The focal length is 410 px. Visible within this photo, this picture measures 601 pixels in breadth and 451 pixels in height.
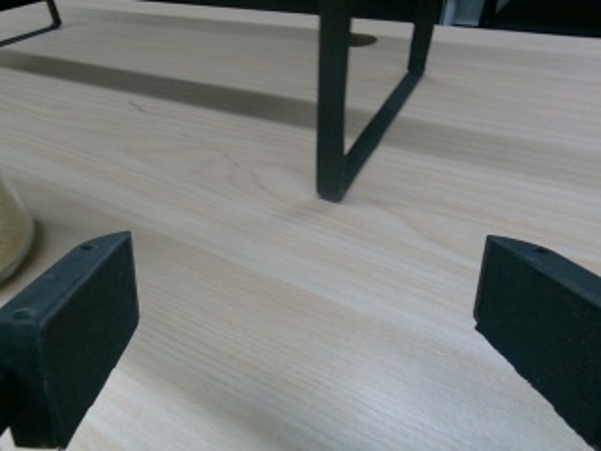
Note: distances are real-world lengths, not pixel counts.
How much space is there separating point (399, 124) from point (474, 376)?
17.5cm

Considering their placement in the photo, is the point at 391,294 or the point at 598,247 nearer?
the point at 391,294

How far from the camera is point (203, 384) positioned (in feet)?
0.416

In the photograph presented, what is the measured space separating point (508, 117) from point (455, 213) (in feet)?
0.384

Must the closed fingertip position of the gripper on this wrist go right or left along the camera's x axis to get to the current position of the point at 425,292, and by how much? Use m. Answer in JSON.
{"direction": "right", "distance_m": 0.047}

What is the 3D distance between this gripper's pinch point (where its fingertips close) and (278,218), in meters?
0.080

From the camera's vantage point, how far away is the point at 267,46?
404 mm

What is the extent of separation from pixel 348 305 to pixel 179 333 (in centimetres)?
6.2

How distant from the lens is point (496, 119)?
0.270 m

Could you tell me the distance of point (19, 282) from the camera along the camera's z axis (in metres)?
0.159

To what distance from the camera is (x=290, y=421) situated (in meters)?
0.119

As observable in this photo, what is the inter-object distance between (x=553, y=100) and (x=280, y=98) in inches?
7.36

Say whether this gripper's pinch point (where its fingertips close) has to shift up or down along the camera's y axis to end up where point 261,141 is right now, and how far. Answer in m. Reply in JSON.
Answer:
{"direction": "up", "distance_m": 0.058}

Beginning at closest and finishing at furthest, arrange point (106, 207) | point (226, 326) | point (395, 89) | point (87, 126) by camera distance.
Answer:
point (226, 326) < point (106, 207) < point (87, 126) < point (395, 89)

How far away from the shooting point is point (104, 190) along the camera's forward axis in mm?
210

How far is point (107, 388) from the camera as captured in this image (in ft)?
0.409

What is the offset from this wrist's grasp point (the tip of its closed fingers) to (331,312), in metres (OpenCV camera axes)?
(0.011, 0.025, 0.037)

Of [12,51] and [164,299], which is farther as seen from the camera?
[12,51]

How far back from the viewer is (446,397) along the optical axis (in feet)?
0.412

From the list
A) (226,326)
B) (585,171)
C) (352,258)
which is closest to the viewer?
(226,326)

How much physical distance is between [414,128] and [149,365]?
0.207 m

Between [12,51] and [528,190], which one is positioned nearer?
[528,190]

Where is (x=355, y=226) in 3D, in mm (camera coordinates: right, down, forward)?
(25, 0, 188)

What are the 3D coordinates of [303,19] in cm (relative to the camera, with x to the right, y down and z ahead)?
(0.3, -24.4, 48.4)

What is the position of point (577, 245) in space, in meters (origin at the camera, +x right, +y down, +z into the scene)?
(0.115, 0.008, 0.179)

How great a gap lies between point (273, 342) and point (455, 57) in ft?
1.075

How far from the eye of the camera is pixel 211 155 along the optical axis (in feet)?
0.779
